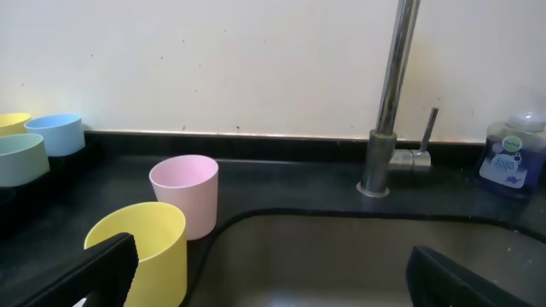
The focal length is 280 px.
Along where the gripper points, the separation between its tips and the pink cup located at (x=185, y=194) is 0.165 metres.
The side of the gripper that the pink cup located at (x=185, y=194) is on is the left.
